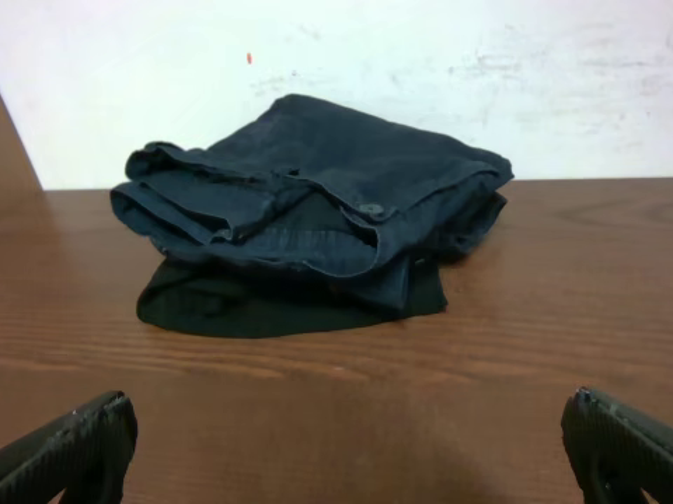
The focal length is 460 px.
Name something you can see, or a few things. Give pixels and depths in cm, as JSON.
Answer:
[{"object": "white wall", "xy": [460, 70], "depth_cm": 53.4}]

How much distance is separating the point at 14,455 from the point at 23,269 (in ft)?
1.690

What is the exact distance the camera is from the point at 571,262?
42.2cm

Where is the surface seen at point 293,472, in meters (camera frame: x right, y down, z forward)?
(-0.025, 0.129, 0.265)

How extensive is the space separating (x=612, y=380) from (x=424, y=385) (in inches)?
5.02

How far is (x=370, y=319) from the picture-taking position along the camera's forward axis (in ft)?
1.219

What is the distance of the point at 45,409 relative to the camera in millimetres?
323

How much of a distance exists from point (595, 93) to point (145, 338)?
0.552 metres

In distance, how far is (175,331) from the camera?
38.2cm

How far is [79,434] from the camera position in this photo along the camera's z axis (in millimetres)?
79

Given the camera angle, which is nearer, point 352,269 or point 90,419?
point 90,419

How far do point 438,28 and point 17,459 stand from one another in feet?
1.821

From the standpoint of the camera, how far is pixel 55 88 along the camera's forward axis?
604 mm

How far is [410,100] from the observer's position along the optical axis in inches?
22.00

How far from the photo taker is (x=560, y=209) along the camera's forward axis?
0.513 metres

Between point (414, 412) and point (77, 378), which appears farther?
point (77, 378)

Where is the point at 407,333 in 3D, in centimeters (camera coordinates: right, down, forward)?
(5.6, 6.5, 35.8)

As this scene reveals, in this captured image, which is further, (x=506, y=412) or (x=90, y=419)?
(x=506, y=412)
